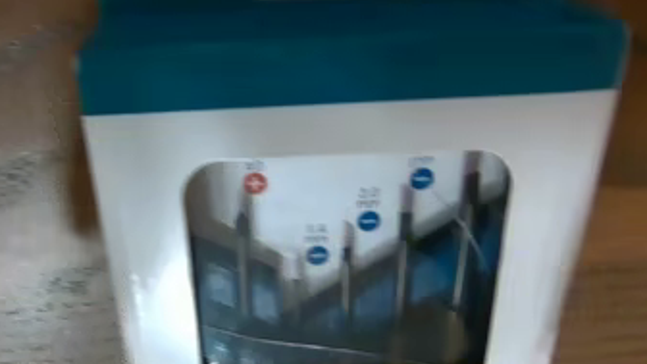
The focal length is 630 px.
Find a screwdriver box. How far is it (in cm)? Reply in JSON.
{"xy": [349, 124], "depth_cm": 8.7}
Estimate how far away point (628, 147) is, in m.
0.113
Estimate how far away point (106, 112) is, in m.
0.088
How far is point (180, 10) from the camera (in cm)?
9.8
